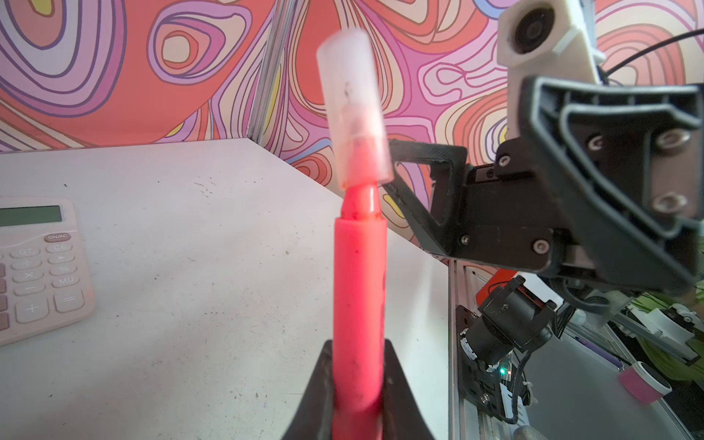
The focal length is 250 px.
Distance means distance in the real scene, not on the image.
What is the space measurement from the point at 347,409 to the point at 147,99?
0.68m

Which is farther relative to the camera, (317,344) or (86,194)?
(86,194)

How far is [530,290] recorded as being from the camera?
36.8 cm

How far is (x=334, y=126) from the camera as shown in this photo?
0.06 metres

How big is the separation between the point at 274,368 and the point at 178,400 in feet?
0.29

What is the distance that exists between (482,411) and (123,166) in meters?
0.69

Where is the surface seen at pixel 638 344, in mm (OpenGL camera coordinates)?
(940, -398, -813)

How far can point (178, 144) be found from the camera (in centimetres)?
56.6

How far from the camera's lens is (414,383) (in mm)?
343

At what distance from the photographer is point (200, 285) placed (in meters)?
0.32

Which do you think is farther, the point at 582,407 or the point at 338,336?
the point at 582,407

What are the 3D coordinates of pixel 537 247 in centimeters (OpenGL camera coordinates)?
(8.7, -1.4, -11.7)

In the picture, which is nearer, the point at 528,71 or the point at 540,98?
the point at 540,98

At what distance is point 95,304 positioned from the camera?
0.25 meters

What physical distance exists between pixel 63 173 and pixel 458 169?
0.54m

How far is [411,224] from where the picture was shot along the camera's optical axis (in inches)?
5.65

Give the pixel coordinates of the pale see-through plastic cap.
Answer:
[354,110]

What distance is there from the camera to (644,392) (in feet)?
1.77
